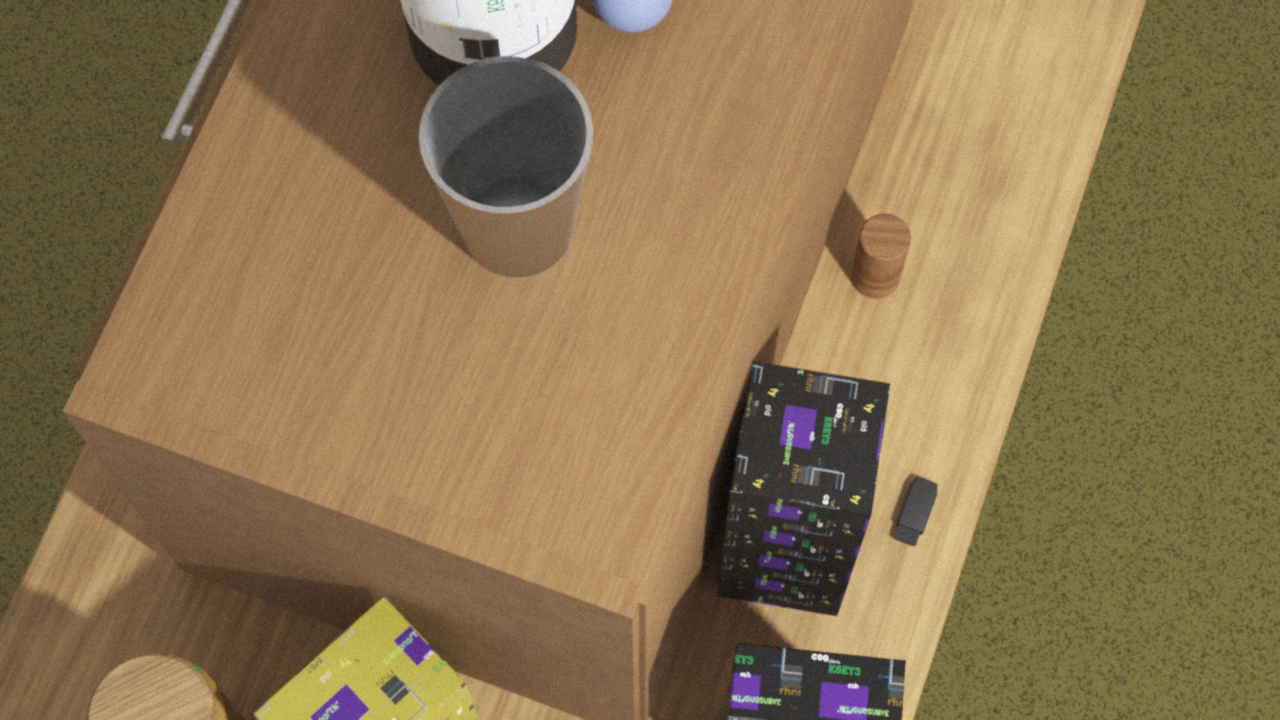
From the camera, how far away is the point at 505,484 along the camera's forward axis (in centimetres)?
108.9

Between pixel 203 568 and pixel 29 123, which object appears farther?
pixel 29 123

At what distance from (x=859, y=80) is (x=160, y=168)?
141.5 centimetres

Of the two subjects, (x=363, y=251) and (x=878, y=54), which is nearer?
(x=363, y=251)

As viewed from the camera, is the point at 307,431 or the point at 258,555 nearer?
the point at 307,431

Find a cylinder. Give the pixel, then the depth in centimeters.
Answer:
(880, 256), 138.1 centimeters

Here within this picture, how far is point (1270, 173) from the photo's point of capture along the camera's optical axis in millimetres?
2509

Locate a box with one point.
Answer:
(802,487)

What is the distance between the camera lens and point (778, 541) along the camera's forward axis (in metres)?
1.24

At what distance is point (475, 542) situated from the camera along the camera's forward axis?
1.08 metres

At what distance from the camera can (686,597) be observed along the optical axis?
1316mm

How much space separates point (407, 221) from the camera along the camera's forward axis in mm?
1137

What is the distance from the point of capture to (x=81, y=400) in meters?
1.10

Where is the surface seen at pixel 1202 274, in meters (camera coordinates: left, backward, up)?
(-0.613, -2.467, 0.093)

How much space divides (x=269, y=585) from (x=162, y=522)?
86 mm

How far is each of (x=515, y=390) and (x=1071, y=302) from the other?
145.2cm

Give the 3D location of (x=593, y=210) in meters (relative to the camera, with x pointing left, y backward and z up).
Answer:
(0.023, -1.139, 0.075)

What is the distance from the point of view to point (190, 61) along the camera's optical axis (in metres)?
2.56

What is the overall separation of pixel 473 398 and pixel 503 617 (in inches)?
5.16
